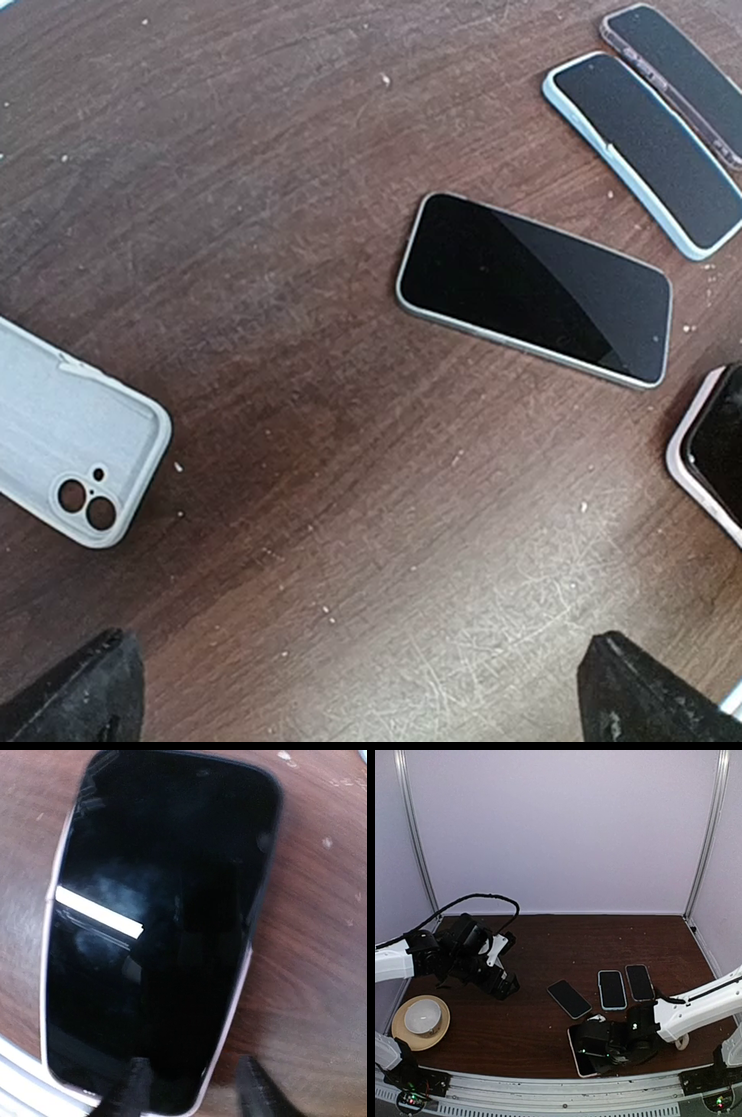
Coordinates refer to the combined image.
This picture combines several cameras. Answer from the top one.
Q: What's the camera's distance to the empty grey-white case at (39, 420)? Use inches. Digits only.
A: 9.2
Q: Judging from the image, how far is the surface at (702, 369) from the empty grey-white case at (39, 420)? Use inches. Digits only.
A: 14.0
Q: Find the depth of the surface at (583, 384). Use inches. Digits only.
A: 10.4
Q: Range to the surface at (123, 61)? Use inches. Digits only.
A: 11.6
Q: What's the camera's distance to the surface at (428, 676)? Use inches. Digits only.
A: 8.8
Q: What is the distance between the camera and the surface at (702, 369)? Use inches. Digits only.
A: 10.7
Q: Give me the depth of the surface at (41, 299). Use inches. Digits only.
A: 10.0
